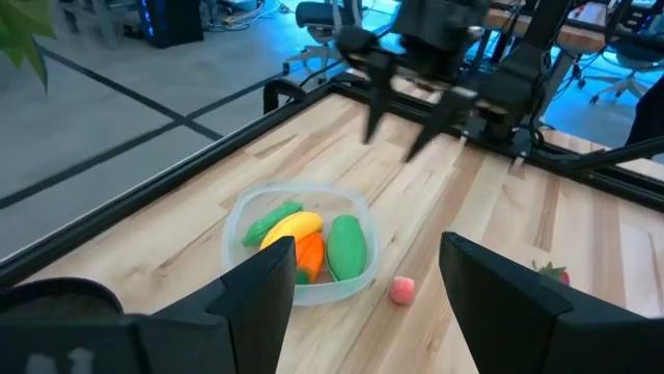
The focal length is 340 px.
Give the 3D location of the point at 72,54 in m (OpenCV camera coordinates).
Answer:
(-2.315, -1.196, 2.927)

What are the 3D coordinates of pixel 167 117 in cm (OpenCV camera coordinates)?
(-115.2, -49.9, 229.7)

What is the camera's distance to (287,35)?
12.589 feet

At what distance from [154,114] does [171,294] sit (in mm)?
2322

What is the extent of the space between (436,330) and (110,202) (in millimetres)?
427

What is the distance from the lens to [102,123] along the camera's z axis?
85.87 inches

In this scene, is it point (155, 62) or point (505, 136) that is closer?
point (505, 136)

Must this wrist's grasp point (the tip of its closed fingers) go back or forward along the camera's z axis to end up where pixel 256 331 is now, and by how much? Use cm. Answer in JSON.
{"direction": "back", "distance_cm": 3.9}

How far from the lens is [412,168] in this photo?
0.582m

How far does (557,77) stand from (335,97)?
1.435 metres

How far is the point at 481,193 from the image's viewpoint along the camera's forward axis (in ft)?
1.795

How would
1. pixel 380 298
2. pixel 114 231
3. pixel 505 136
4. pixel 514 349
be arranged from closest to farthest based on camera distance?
pixel 514 349, pixel 380 298, pixel 114 231, pixel 505 136

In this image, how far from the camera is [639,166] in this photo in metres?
0.642

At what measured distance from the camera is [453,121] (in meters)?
0.332

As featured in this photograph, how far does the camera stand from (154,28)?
306.2 cm

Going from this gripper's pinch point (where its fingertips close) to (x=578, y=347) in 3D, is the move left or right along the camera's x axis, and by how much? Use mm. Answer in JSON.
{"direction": "right", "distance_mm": 28}

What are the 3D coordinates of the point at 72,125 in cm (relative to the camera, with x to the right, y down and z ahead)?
(-168.3, -41.8, 212.8)

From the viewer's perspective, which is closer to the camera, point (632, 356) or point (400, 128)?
point (632, 356)

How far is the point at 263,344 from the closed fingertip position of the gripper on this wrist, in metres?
0.046

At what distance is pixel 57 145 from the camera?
6.432 ft

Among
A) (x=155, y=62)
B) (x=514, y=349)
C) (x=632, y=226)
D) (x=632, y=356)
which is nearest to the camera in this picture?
(x=632, y=356)

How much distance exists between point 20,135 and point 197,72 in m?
1.329

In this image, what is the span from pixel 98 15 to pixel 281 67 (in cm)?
172.1

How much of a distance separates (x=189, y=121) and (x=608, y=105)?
3.638 metres

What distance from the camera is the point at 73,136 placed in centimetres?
204.4

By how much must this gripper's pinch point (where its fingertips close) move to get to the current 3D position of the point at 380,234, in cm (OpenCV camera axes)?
(5.1, 4.0, 34.8)

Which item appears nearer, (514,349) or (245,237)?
(514,349)
